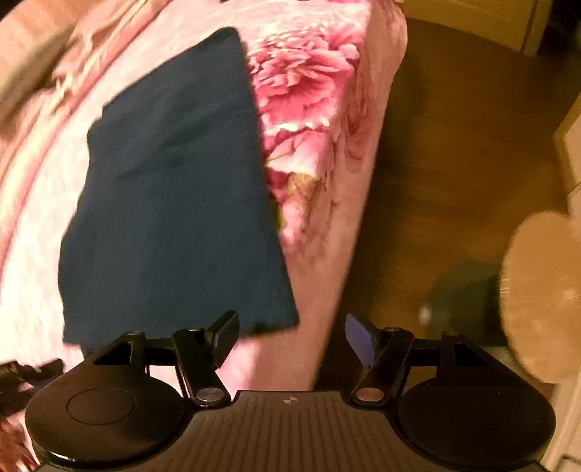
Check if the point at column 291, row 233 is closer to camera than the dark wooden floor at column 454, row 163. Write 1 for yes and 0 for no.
1
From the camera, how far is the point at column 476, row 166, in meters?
about 0.725m
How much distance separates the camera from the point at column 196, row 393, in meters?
about 0.057m
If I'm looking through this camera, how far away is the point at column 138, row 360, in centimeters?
about 6.8cm
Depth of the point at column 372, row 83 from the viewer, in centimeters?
about 38.5cm
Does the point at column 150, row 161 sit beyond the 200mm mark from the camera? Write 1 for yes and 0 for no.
1
